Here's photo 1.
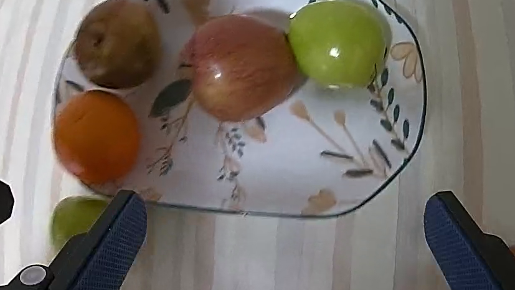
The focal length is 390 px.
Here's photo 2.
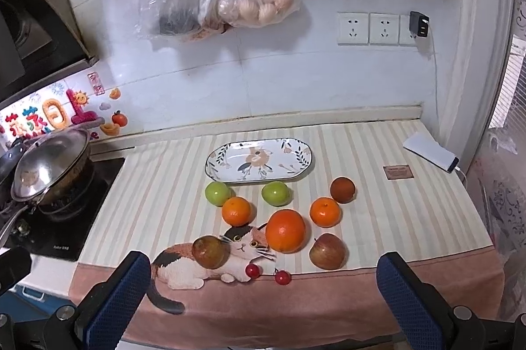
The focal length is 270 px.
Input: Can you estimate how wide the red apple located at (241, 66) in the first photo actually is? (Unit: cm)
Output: ~6.0 centimetres.
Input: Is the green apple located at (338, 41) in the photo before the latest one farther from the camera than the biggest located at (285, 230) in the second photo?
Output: No.
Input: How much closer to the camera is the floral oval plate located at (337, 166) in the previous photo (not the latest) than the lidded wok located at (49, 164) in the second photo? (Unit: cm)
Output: 35.1 centimetres.
